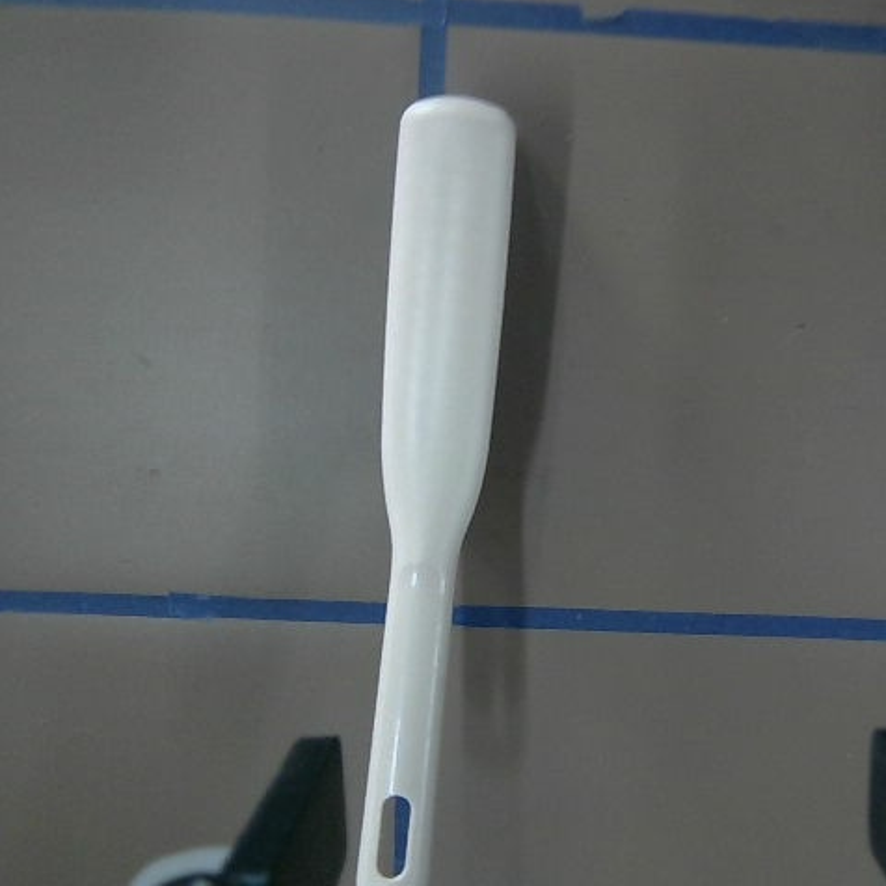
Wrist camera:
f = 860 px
Question: I'm aiming for the brush handle: left or right from here?
Answer: left

Question: The brush handle: still ahead of the fingertips after they advance 10 cm in the direction they face? (yes/no)
Answer: Yes

Question: Up or down, going by the wrist camera, to point the end effector at the brush handle?
Answer: up

